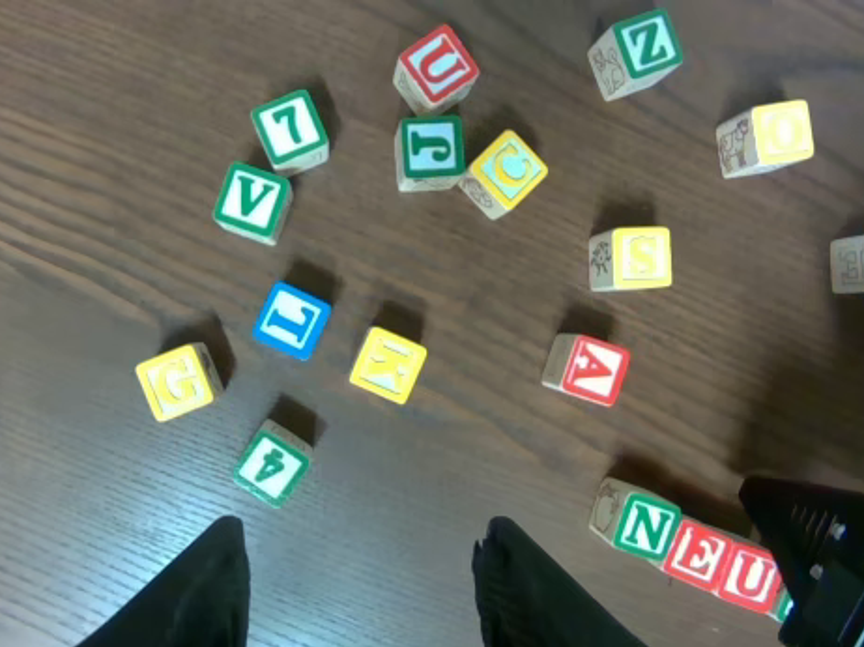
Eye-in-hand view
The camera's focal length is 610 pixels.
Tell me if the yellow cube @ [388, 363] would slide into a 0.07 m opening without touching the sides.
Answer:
yes
